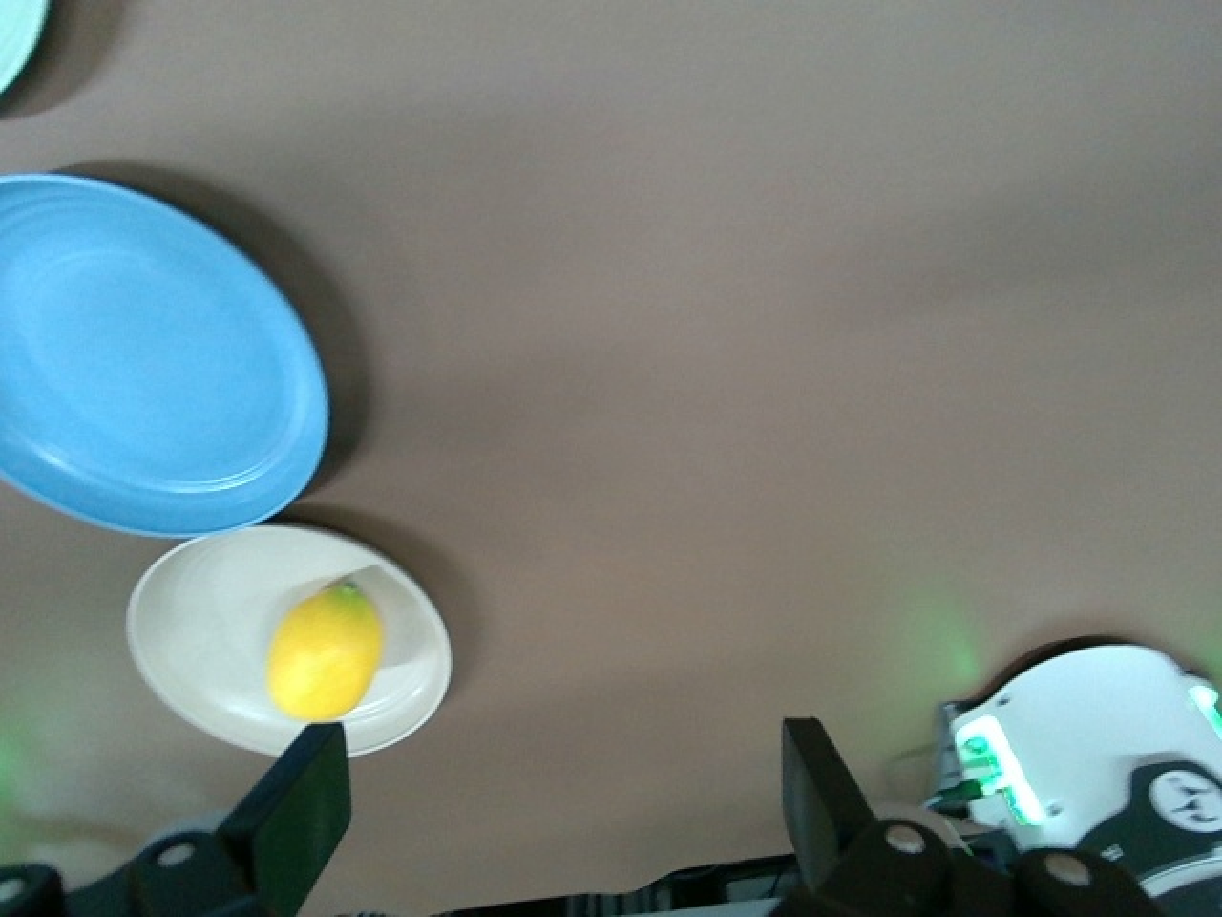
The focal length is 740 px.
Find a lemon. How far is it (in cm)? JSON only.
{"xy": [325, 654], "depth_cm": 43.1}
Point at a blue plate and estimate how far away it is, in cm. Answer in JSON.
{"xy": [163, 386], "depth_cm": 37.9}
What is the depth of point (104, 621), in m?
0.489
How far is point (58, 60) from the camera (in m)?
0.304
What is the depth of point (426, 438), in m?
0.412
